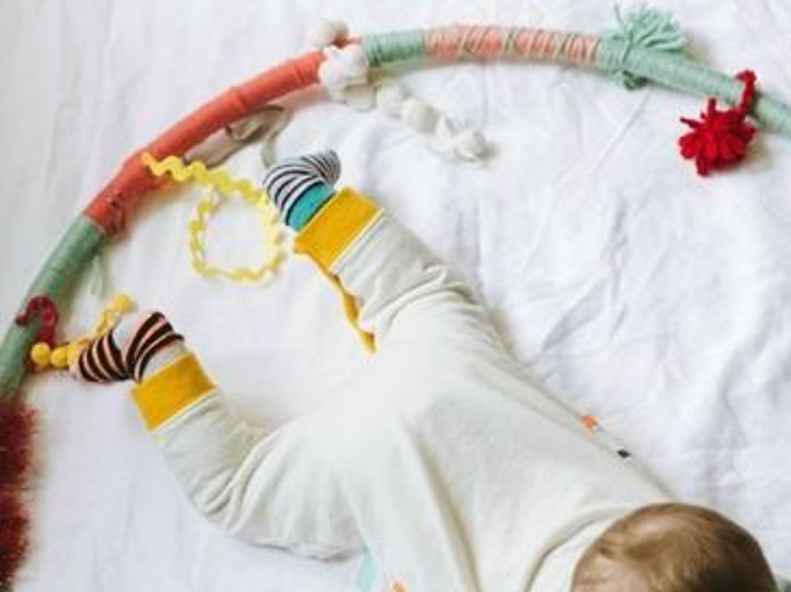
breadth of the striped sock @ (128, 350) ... 0.05m
